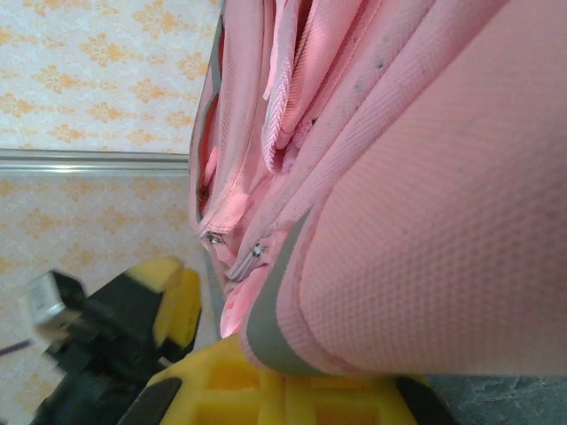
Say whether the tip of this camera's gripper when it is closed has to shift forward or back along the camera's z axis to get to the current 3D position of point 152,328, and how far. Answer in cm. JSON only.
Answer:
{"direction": "forward", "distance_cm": 14.2}

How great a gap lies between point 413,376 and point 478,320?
2.1 cm

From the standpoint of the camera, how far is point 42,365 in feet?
1.833

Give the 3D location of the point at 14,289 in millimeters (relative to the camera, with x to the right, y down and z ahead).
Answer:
(-459, 134, 578)

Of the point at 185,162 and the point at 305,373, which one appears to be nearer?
the point at 305,373

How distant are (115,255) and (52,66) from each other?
34.2cm

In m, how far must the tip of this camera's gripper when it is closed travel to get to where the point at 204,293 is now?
0.640

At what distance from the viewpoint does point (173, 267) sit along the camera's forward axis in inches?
10.42

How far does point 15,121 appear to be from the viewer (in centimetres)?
56.1

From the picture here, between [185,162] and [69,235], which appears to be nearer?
[69,235]

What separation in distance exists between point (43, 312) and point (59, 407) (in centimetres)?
6.9

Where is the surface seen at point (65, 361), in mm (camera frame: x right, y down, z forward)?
(-145, 99, 224)

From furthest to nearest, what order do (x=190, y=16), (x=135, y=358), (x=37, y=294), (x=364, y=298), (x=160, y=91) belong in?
(x=160, y=91)
(x=190, y=16)
(x=37, y=294)
(x=135, y=358)
(x=364, y=298)

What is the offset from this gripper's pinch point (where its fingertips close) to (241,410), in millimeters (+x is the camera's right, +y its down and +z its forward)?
(-8, -1, -35)

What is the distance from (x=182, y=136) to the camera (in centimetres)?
69.7

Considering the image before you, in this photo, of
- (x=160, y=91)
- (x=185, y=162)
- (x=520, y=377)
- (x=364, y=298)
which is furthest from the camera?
(x=185, y=162)

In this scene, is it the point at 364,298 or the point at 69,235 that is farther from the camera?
the point at 69,235

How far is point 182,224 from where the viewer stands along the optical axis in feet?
2.418

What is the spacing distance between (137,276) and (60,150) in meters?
0.544

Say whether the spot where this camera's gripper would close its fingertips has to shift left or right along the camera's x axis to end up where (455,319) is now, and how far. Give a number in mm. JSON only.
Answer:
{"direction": "right", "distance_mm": 23}

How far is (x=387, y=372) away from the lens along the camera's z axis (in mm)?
57

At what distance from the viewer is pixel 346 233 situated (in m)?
0.058

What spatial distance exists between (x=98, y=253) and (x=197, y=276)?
1.447 ft

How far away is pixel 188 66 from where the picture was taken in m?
0.521

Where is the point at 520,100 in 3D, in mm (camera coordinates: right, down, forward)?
(29, -14, 43)

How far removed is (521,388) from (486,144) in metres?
0.169

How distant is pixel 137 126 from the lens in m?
0.635
